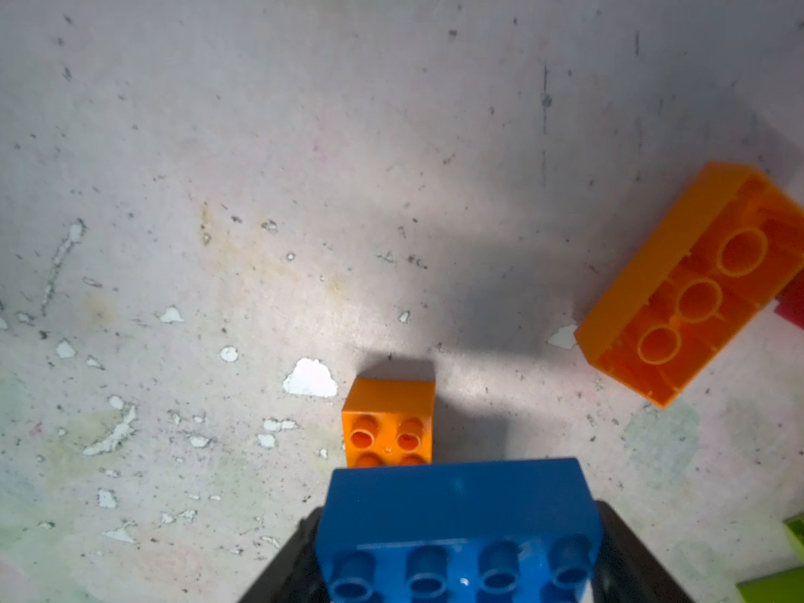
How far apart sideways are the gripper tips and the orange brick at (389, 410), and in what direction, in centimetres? 2 cm to the left
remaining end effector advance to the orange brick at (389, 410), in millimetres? about 38 mm
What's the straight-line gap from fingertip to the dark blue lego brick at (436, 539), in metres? about 0.02 m
